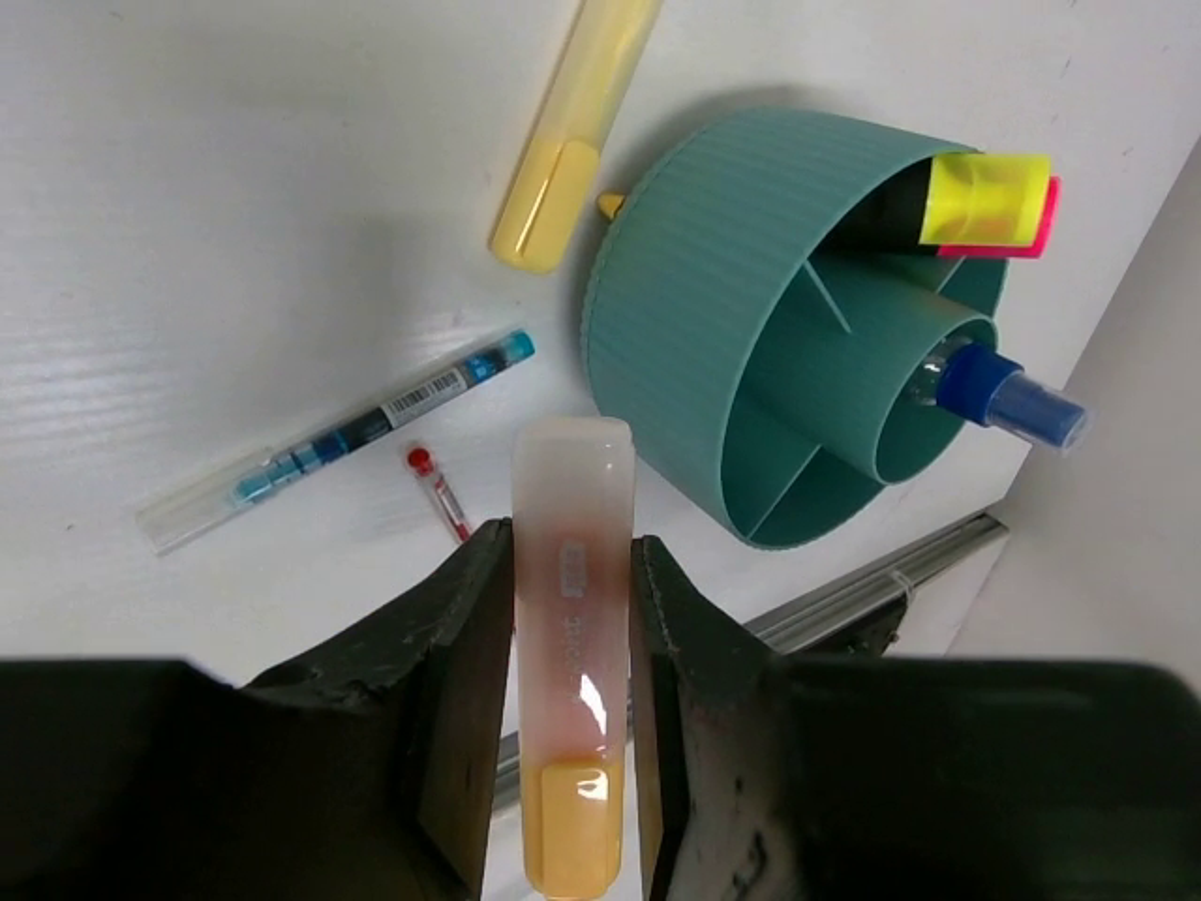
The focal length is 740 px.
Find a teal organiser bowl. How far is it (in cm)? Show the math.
Position in the image: (695, 355)
Edges: (738, 535), (839, 118)
Span in pixels = √((839 − 738)² + (535 − 118)²) = 429 px
Physical span ≈ 14.2 cm
Depth = focal length × physical span ÷ span in pixels = 740 × 14.2 ÷ 429 = 24.5 cm
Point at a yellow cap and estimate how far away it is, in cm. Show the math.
Position in the image: (986, 198)
Edges: (927, 198), (1045, 201)
Span in pixels = √((1045 − 927)² + (201 − 198)²) = 118 px
Physical span ≈ 3.3 cm
Depth = focal length × physical span ÷ span in pixels = 740 × 3.3 ÷ 118 = 20.7 cm
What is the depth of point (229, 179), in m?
0.192
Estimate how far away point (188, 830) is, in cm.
3.8
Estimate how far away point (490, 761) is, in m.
0.117
